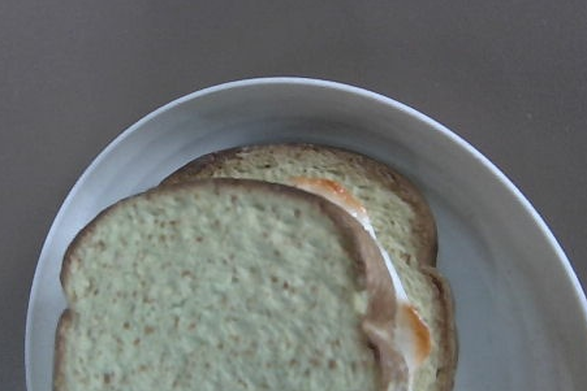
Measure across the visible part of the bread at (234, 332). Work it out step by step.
Actual size ≈ 9.8 cm
Endpoints: (57, 332), (395, 332)
Size in the image = 395 - 57 = 338 px
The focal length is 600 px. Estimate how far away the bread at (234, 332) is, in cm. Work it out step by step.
Distance = focal length × actual size / size in the image = 600 × 9.8 / 338 = 17.4 cm
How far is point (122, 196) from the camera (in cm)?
23.6
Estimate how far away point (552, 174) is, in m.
0.191
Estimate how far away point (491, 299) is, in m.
0.194
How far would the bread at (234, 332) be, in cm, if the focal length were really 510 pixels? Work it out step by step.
Distance = focal length × actual size / size in the image = 510 × 9.8 / 338 = 14.8 cm
